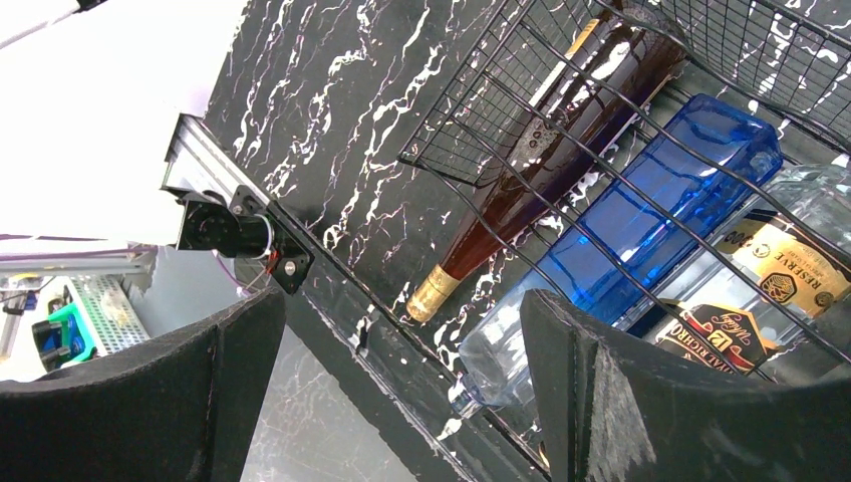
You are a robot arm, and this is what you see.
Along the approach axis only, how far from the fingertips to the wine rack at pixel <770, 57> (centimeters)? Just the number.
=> 23.1
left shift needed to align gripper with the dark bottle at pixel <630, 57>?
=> no
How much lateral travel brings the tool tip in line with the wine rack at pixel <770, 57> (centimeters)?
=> right: 27.0
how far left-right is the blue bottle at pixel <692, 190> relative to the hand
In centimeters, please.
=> right: 19.0
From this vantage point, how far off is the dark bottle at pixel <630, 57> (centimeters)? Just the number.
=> 31.1
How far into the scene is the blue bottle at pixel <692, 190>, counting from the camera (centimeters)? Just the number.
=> 29.1
